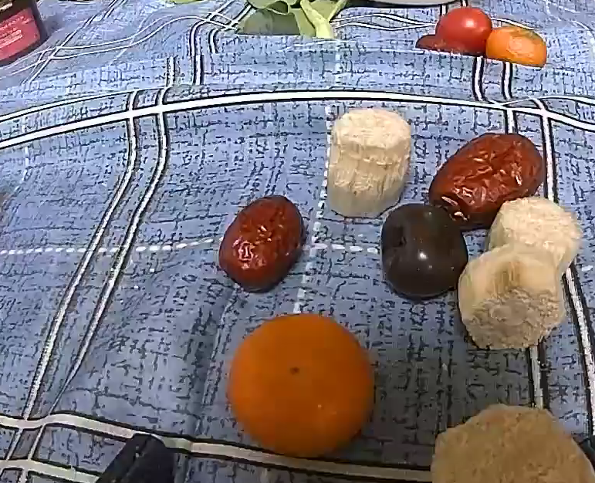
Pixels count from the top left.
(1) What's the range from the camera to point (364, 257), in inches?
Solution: It's 5.8 in away.
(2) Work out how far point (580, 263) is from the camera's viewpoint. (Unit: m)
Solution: Roughly 0.134 m.
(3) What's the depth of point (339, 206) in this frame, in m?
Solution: I'd estimate 0.157 m.
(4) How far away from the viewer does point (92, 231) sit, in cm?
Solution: 17.4 cm, roughly.
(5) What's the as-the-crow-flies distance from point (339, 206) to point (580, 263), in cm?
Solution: ~8.2 cm
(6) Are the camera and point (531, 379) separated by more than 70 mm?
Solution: Yep.
